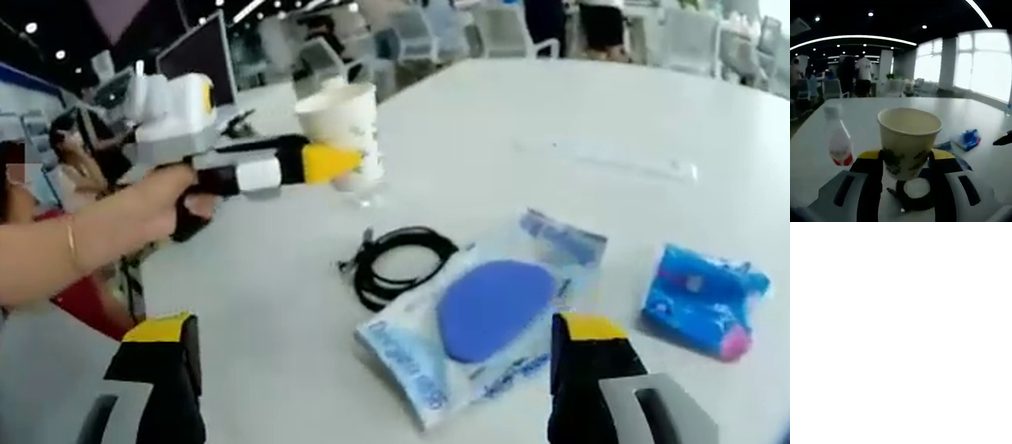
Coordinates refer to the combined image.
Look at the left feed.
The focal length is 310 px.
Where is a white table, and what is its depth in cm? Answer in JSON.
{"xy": [600, 117], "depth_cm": 43.0}
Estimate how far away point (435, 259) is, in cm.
30.4
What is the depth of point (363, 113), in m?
0.236
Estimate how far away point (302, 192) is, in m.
0.521
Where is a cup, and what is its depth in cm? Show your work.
Pixel: (341, 120)
Endpoints: (307, 135), (377, 130)
Span in pixels = √((377 − 307)² + (135 − 130)²) = 70 px
True span ≈ 5.6 cm
Distance from the camera = focal length × true span ÷ span in pixels = 310 × 5.6 ÷ 70 = 24.8 cm
